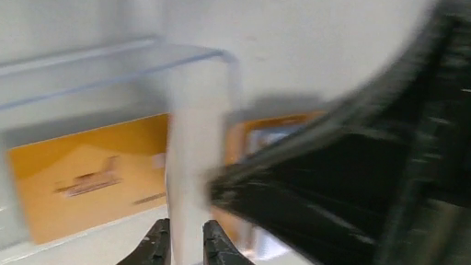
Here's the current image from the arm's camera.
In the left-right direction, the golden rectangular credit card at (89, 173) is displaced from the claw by 0.05m left.
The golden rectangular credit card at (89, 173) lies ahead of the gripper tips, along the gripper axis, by 0.05m.
